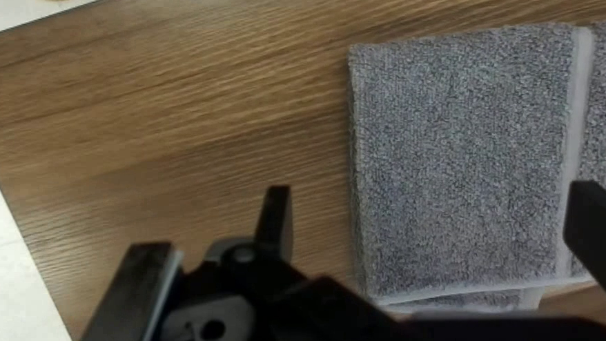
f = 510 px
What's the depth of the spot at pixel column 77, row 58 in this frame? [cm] 34.9 centimetres.
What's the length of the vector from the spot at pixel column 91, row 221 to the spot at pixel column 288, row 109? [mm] 165 millimetres.
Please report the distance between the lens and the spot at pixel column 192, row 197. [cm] 37.3 centimetres.
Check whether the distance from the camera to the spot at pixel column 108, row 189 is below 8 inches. No.
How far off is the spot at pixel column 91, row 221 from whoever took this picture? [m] 0.383 metres.
